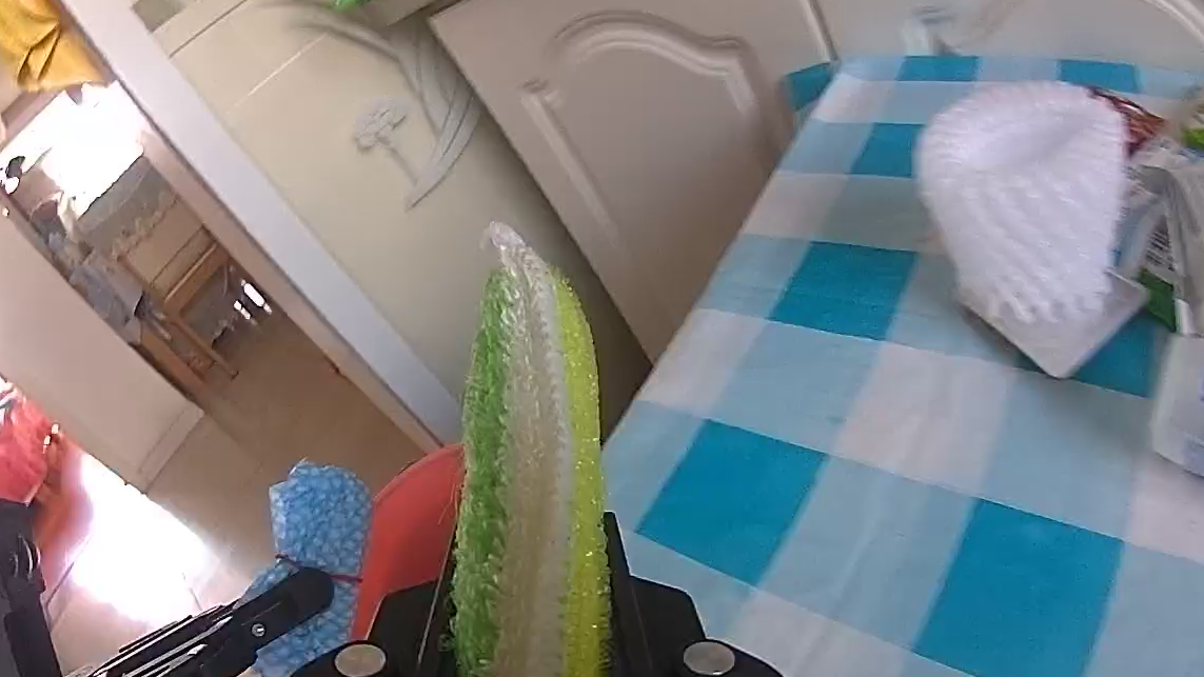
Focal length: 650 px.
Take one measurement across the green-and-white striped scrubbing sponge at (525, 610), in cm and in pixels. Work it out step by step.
Physical size ≈ 2.3 cm
Endpoints: (453, 604), (609, 619)
Size in pixels = sqrt((609 - 453)^2 + (619 - 604)^2) = 157 px
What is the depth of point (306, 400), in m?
1.922
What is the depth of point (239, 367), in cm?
247.9
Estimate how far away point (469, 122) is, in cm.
76.9
